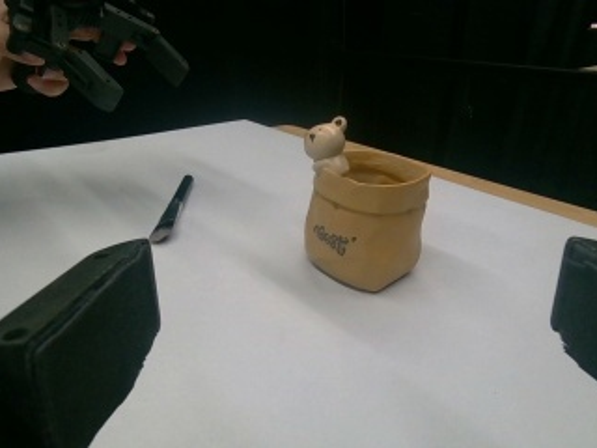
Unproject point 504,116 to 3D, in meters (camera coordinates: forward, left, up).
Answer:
(1.861, -0.973, 0.506)

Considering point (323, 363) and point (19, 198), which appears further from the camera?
point (19, 198)

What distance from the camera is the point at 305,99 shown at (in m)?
1.606

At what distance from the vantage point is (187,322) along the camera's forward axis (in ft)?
0.809

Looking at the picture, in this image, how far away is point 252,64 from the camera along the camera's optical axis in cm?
135.9

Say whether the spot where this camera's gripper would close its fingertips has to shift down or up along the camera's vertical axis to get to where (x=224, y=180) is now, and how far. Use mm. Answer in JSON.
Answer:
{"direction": "up", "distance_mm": 57}

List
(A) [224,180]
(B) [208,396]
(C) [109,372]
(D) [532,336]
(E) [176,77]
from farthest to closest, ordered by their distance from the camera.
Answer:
(A) [224,180]
(E) [176,77]
(D) [532,336]
(B) [208,396]
(C) [109,372]

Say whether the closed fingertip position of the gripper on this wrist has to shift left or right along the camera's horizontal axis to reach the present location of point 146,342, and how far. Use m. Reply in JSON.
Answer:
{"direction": "left", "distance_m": 0.044}

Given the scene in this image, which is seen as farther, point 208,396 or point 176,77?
point 176,77

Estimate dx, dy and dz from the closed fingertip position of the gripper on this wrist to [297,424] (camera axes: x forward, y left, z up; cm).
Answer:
(7.0, 1.4, -8.4)

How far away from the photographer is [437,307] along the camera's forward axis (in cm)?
26.0

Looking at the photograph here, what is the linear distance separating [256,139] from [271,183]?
20.1 centimetres

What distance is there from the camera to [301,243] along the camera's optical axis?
33.5 centimetres

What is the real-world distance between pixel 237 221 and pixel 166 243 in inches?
2.65

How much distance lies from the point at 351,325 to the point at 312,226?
76 mm

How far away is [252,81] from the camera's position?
1.379 metres

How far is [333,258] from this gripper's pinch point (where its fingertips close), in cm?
16.3

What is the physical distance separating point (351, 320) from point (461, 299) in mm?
79

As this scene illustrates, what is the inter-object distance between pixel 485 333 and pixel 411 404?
0.076 metres

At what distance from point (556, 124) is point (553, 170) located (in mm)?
212

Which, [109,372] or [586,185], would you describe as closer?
[109,372]

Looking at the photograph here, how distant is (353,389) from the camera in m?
0.200

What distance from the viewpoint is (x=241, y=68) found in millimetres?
1328

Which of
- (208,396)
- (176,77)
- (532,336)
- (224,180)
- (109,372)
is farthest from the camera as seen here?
(224,180)

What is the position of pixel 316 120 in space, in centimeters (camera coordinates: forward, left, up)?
(167.0, -7.5, 42.6)

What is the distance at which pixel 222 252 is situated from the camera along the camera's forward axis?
32.2 centimetres

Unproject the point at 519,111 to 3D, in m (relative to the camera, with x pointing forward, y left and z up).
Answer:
(1.835, -1.031, 0.526)
